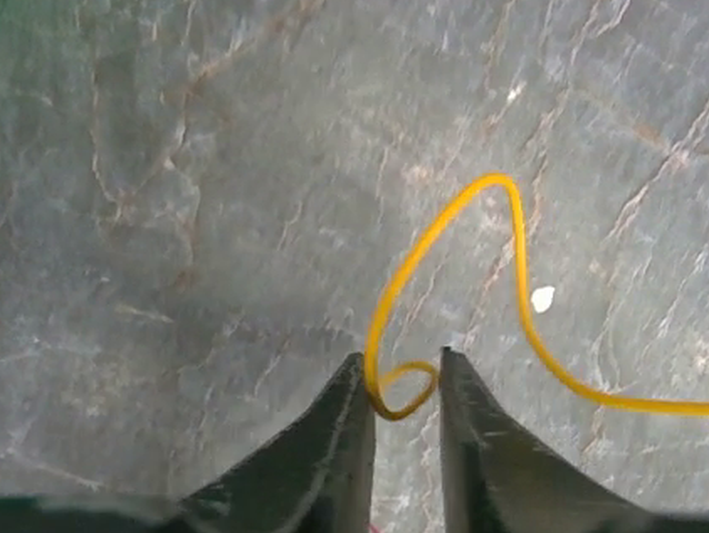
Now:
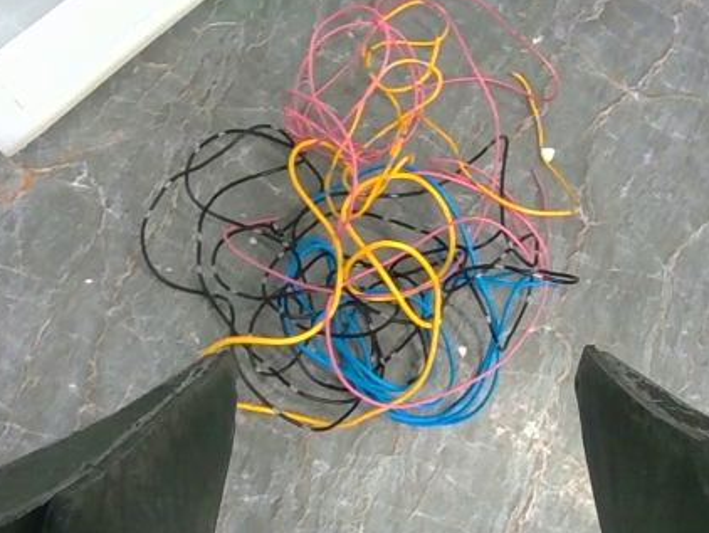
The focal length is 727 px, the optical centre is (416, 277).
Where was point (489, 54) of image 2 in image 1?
[433, 140]
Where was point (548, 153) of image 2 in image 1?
[543, 297]
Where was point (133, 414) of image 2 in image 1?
on the gripper
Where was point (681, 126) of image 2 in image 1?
out of view
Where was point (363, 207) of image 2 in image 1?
hidden
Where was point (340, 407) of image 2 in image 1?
out of view
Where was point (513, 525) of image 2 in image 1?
out of view
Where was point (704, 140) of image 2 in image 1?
out of view
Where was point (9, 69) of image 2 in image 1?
out of view
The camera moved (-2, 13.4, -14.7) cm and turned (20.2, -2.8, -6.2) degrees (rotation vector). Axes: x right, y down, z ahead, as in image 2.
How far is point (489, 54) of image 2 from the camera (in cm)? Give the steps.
Match in image 1: (433, 140)
Lens distortion: small
With the camera's turn undone = (433, 140) rotated by (-20.2, 2.8, 6.2) degrees = (470, 403)
Parallax in y = 403 - 54 = 349 px
Pixels from centre = 403 - 277 = 126 px
Depth = (focal length * move down - pixels from centre * move ahead) / parallax = (727 * 13.4 - 126 * (-14.7)) / 349 = (9741.8 - (-1852.2)) / 349 = 11594 / 349 = 33.2 cm
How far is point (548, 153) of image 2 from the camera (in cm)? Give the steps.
Match in image 1: (543, 297)
Lens distortion: small
With the camera's turn undone = (543, 297) rotated by (-20.2, 2.8, 6.2) degrees = (574, 586)
Parallax in y = 586 - 153 = 433 px
Pixels from centre = 586 - 277 = 309 px
Depth = (focal length * move down - pixels from centre * move ahead) / parallax = (727 * 13.4 - 309 * (-14.7)) / 433 = (9741.8 - (-4542.3)) / 433 = 14284.1 / 433 = 33.0 cm
